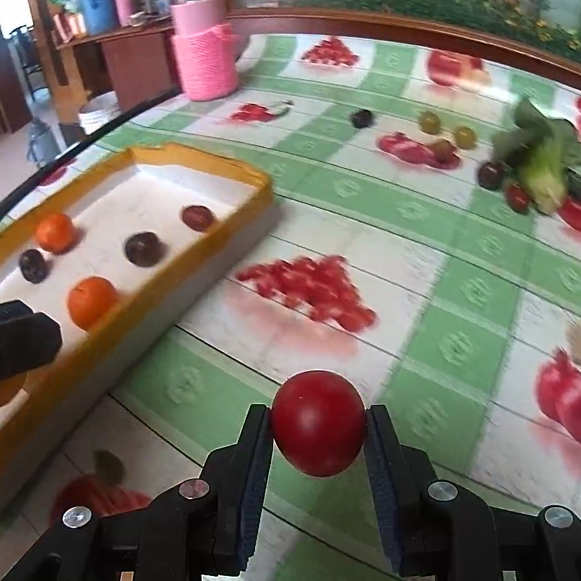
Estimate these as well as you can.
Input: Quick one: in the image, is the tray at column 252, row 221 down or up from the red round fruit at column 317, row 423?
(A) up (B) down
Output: (A)
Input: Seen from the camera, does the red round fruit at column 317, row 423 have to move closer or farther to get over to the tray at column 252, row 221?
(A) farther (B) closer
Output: (A)
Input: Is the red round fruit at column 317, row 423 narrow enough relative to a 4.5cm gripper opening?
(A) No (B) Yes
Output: (B)
